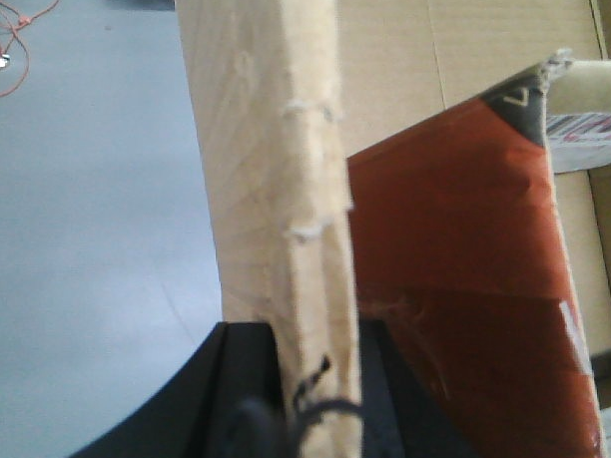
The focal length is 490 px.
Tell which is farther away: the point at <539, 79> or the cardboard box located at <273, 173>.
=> The point at <539, 79>.
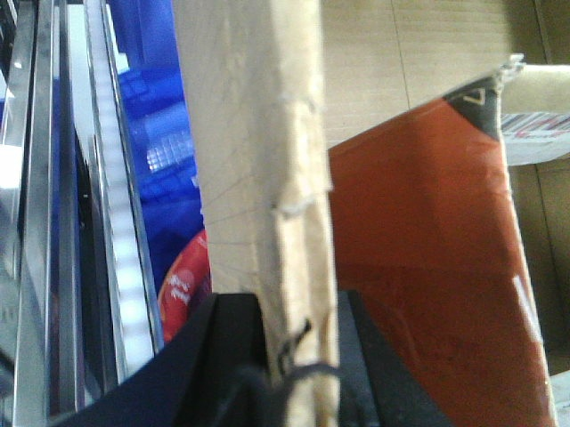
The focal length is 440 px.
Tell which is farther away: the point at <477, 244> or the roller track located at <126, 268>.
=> The roller track located at <126, 268>.
